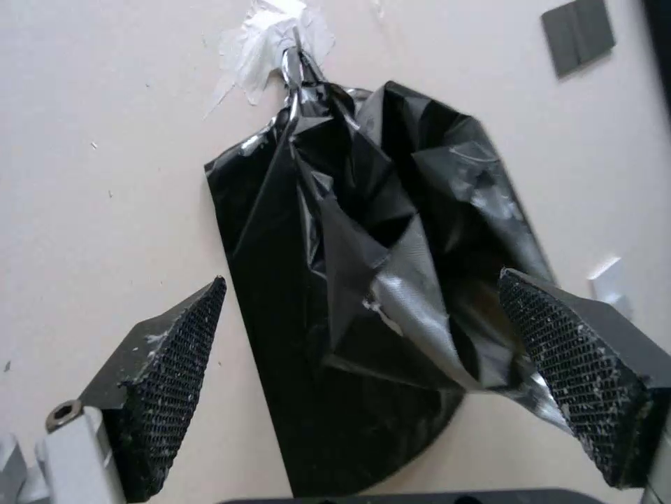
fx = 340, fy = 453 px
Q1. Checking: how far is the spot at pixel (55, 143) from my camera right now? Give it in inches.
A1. About 13.9 inches.

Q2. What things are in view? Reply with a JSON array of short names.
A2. ["black plastic bag", "white torn patch", "gripper fingers", "dark grey rectangular piece", "pale surface"]

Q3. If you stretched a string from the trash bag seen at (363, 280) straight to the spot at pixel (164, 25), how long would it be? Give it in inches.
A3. About 13.6 inches.

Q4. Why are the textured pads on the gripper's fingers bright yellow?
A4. They aren't yellow; they're black.

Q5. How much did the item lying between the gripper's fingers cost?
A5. Can't tell from the photo.

